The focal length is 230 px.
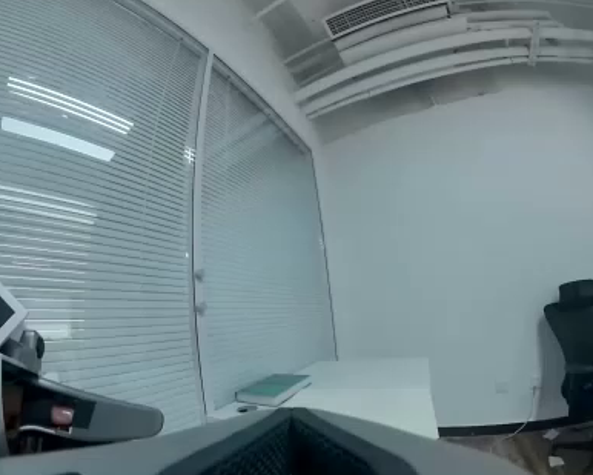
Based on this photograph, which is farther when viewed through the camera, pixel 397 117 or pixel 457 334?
pixel 397 117

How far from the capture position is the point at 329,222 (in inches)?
74.56

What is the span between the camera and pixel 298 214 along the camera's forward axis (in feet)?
4.981

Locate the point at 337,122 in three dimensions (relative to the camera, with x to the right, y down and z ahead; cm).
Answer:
(39.2, -113.3, 223.2)

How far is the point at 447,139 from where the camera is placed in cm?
169.6

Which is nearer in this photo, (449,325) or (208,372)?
(208,372)

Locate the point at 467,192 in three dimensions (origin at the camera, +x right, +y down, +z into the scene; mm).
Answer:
(1240, -375, 1517)

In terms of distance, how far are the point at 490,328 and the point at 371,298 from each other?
865mm

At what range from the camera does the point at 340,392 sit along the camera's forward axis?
0.642 metres

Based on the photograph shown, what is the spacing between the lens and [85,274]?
16.91 inches

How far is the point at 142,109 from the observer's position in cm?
68.9

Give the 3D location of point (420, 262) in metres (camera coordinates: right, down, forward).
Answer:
(0.871, 0.146, 1.529)

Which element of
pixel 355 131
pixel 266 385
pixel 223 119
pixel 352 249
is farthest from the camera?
pixel 355 131

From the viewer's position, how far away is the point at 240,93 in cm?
131.5

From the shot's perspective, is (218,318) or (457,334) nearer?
(218,318)

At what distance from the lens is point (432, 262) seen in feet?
4.900

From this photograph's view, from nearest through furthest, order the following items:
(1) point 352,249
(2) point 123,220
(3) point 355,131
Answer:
(2) point 123,220
(1) point 352,249
(3) point 355,131

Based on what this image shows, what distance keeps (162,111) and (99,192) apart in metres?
0.421

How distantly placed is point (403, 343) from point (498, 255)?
2.975ft

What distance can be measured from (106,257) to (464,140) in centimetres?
229.1

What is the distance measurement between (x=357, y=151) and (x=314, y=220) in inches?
31.83

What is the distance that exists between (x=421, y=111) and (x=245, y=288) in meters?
2.101

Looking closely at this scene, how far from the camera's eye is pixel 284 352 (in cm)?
99.2
